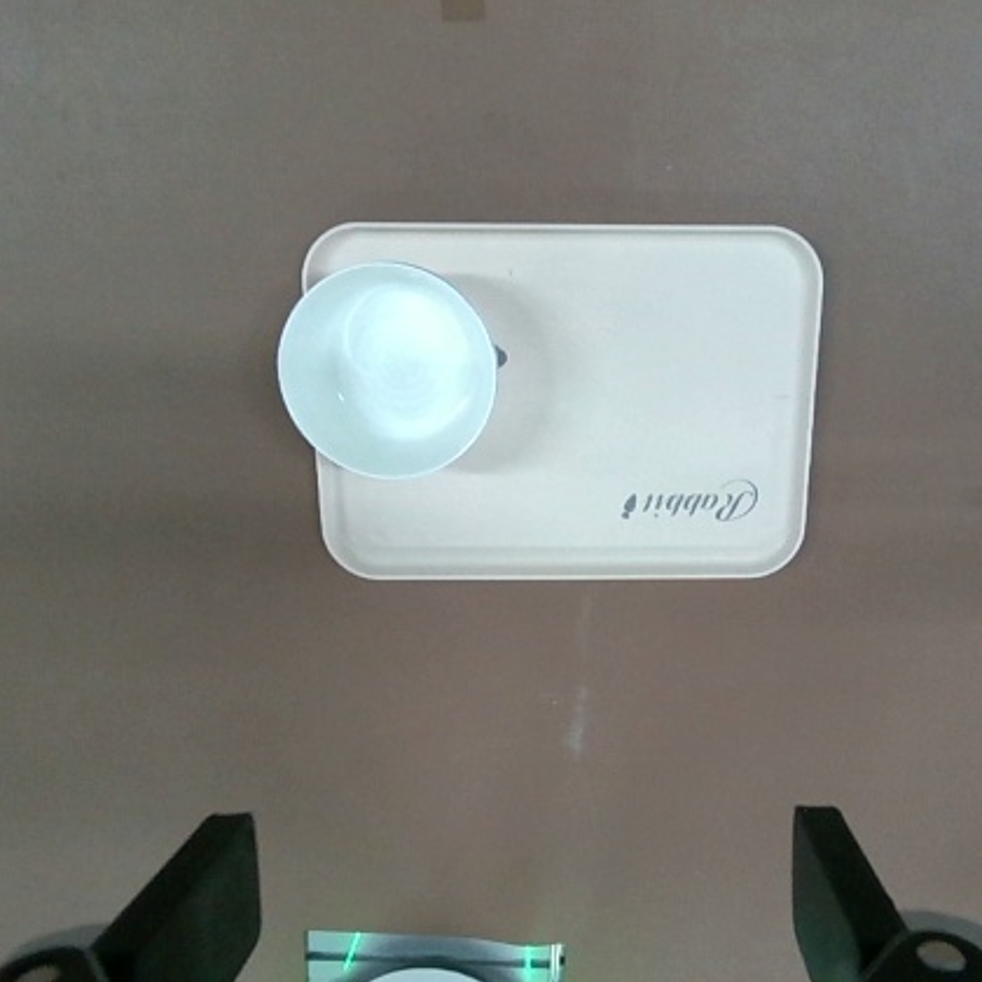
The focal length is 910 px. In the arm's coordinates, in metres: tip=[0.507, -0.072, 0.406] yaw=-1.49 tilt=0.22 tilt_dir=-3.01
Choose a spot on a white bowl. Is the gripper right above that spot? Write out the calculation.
White bowl: pixel (384, 347)
Going straight down, the gripper lands at: (561, 385)
Error right in the image ≈ -0.103 m
Error up in the image ≈ 0.027 m
Image right, in the arm's axes = (cos(yaw), sin(yaw)) = (cos(-1.49), sin(-1.49)) = (0.081, -0.997)
Image up, in the arm's axes = (-sin(yaw), cos(yaw)) = (0.997, 0.081)
Move = error right * image right + error up * image up = -0.103 * (0.081, -0.997) + 0.027 * (0.997, 0.081) = (0.019, 0.105) m
Goal = tip + move = (0.507, -0.072) + (0.019, 0.105) = (0.526, 0.033) m
Length of the move = sqrt(0.019^2 + 0.105^2) = 0.107 m
Lined up (within 0.02 m)? 0.107 >= 0.02, so no
